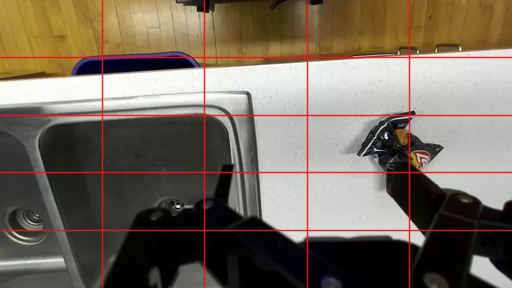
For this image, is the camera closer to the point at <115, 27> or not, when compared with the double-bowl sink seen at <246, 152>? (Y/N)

N.

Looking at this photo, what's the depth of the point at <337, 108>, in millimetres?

About 527mm.

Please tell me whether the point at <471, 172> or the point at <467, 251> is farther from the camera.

The point at <471, 172>.

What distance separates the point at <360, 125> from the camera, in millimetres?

About 538mm.

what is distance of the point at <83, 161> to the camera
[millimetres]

About 671mm.

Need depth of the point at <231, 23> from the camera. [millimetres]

About 1278mm.

